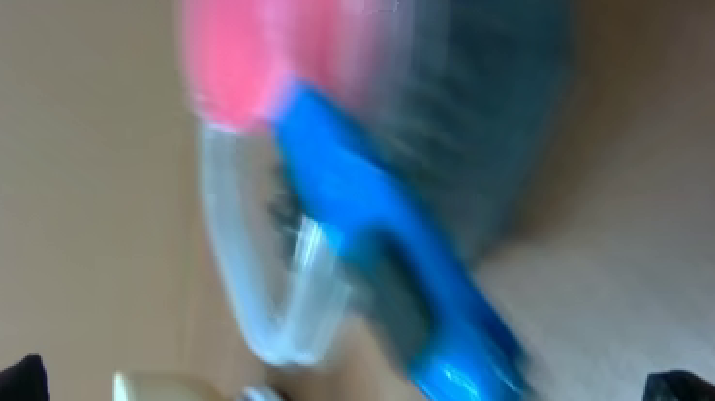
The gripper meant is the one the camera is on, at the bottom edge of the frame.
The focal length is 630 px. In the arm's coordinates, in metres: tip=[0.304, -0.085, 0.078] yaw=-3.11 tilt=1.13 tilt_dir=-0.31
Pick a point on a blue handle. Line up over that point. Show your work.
Blue handle: pixel (466, 374)
Where the gripper would land: (448, 377)
Gap right in the picture: about 0.003 m
Gap up in the picture: about 0.001 m
Picture right, in the arm's axes = (cos(yaw), sin(yaw)) = (cos(-3.11), sin(-3.11)) = (-1.000, -0.032)
Picture up, in the arm's axes = (-sin(yaw), cos(yaw)) = (0.032, -1.000)
Move = gap right * picture right + gap up * picture up = 0.003 * (-1.000, -0.032) + 0.001 * (0.032, -1.000) = (-0.003, -0.001) m
New position = tip + move = (0.304, -0.085) + (-0.003, -0.001) = (0.301, -0.086) m
Length of the move = sqrt((-0.003)^2 + (-0.001)^2) = 0.003 m
Lined up already (within 0.02 m)? 0.003 < 0.02, so yes
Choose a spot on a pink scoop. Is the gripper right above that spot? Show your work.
Pink scoop: pixel (276, 26)
Where the gripper would land: (448, 377)
Gap right in the picture: about -0.064 m
Gap up in the picture: about 0.061 m
Picture right, in the arm's axes = (cos(yaw), sin(yaw)) = (cos(-3.11), sin(-3.11)) = (-1.000, -0.032)
Picture up, in the arm's axes = (-sin(yaw), cos(yaw)) = (0.032, -1.000)
Move = gap right * picture right + gap up * picture up = -0.064 * (-1.000, -0.032) + 0.061 * (0.032, -1.000) = (0.066, -0.059) m
New position = tip + move = (0.304, -0.085) + (0.066, -0.059) = (0.370, -0.144) m
Length of the move = sqrt(0.066^2 + (-0.059)^2) = 0.089 m
Lined up (within 0.02 m)? 0.089 >= 0.02, so no
